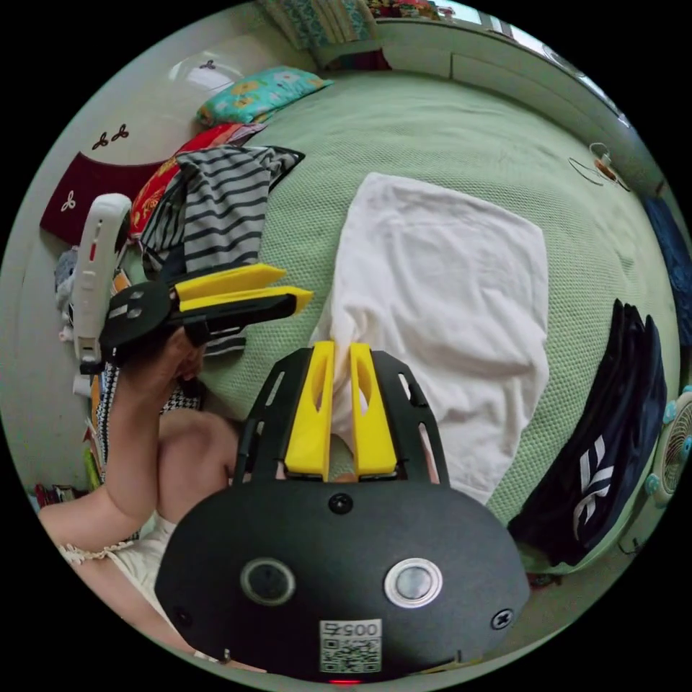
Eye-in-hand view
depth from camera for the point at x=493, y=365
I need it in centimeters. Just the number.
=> 21.6
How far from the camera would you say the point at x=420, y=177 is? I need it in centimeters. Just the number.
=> 27.3
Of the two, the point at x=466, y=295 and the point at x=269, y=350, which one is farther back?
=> point at x=269, y=350
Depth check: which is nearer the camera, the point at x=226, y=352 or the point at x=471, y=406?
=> point at x=471, y=406
